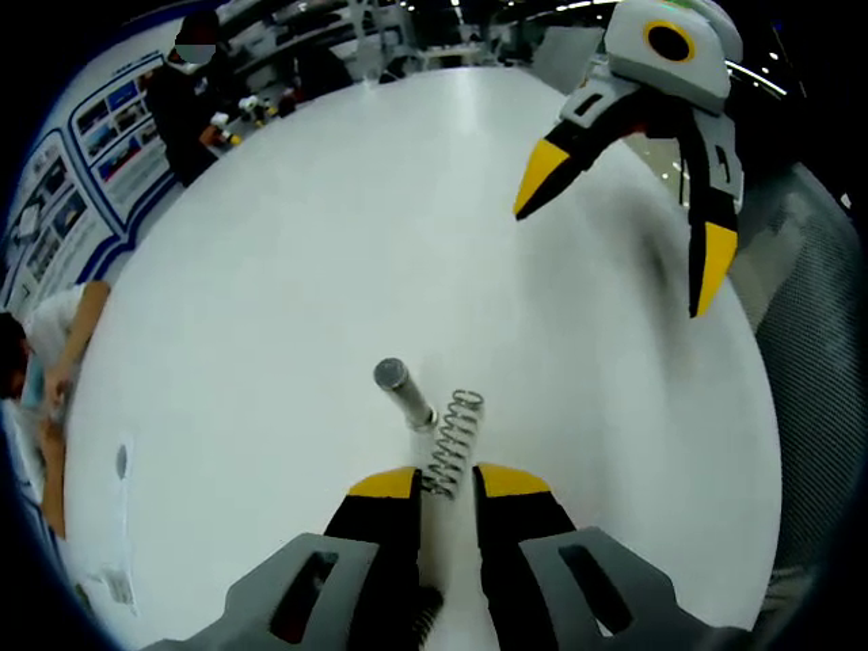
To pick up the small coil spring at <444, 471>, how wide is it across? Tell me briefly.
It's about 0.7 inches across.
